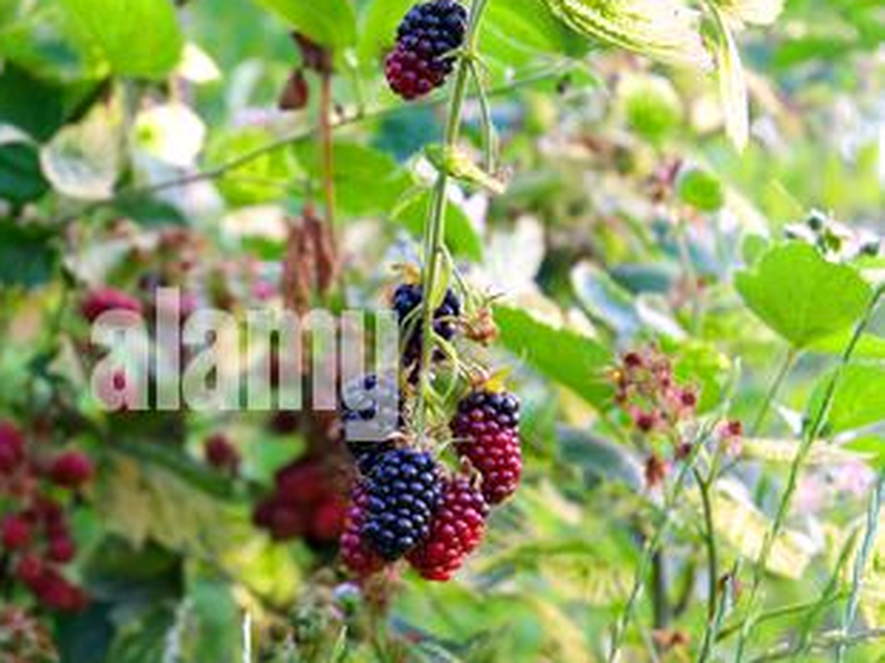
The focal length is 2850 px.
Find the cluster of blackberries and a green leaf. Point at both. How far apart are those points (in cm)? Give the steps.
Cluster of blackberries: at (433, 496), depth ~ 52.1 cm
Green leaf: at (616, 9), depth ~ 54.4 cm
Difference across the image ~ 9.9 cm
Depth difference = 54.4 - 52.1 = 2.3 cm
Total distance = sqrt(difference across the image**2 + depth difference**2) = sqrt(9.9**2 + 2.3**2) = 10.2 cm
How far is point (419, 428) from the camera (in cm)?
53.1
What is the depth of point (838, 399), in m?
0.62
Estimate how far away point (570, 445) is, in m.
0.71
